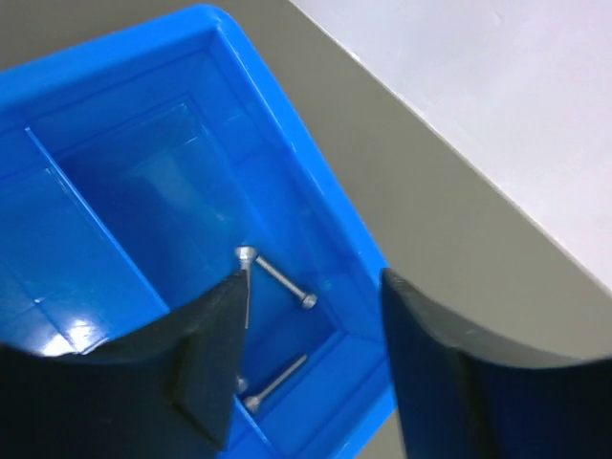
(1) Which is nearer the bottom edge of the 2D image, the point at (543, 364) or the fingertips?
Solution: The point at (543, 364)
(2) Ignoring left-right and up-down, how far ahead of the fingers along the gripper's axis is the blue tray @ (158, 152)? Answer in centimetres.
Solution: 9.3 centimetres
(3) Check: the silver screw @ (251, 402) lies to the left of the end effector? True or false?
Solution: True
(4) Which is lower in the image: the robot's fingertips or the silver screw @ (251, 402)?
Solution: The silver screw @ (251, 402)
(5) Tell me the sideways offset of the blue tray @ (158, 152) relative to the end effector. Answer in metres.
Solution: 0.091 metres to the left
